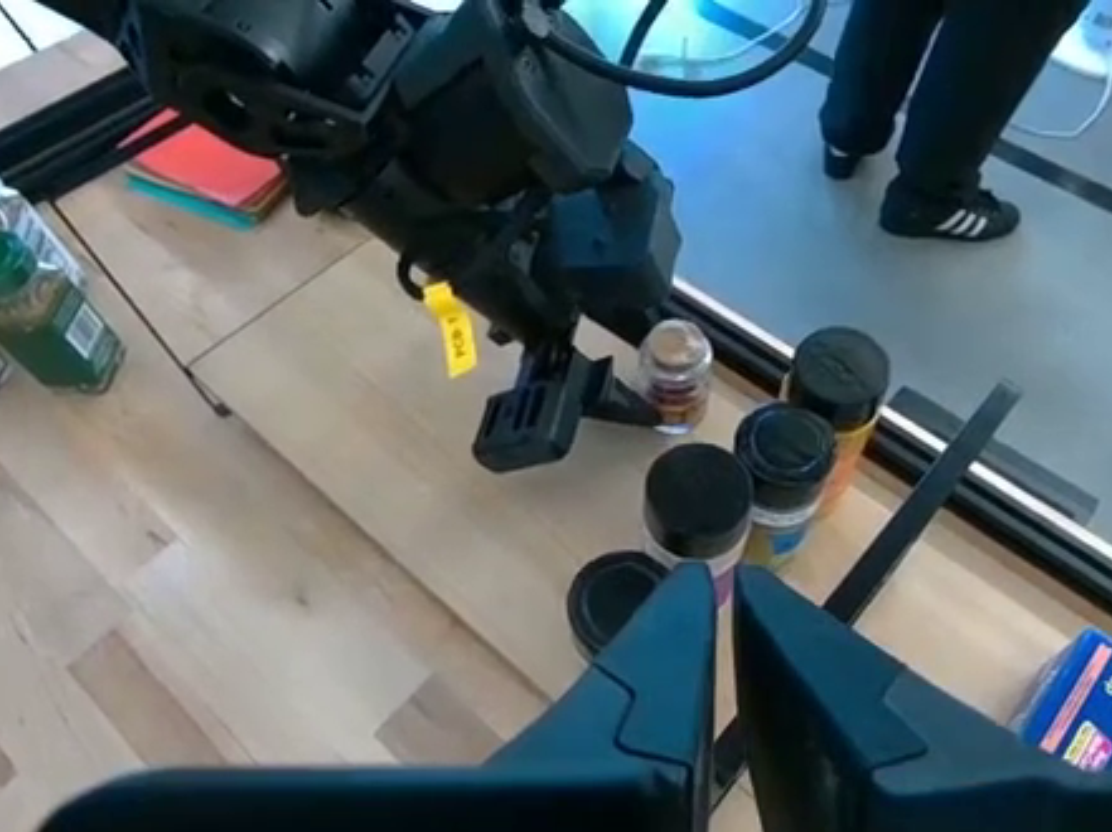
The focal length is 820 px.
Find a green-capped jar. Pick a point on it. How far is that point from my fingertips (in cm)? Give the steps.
Where the fingertips would meet: at (728, 596), depth ~ 10.9 cm
Green-capped jar: at (36, 313), depth ~ 48.3 cm
Ahead = object depth - fingertip depth = 48.3 - 10.9 = 37.4 cm
Right of the fingertips ~ -37.8 cm
Down from the fingertips ~ -10.4 cm
Straight-line distance = sqrt(ahead**2 + right**2 + down**2) = sqrt(37.4**2 + (-37.8)**2 + (-10.4)**2) = 54.2 cm
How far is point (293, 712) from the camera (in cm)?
43.8
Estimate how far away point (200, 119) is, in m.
0.316
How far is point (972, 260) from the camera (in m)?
1.690
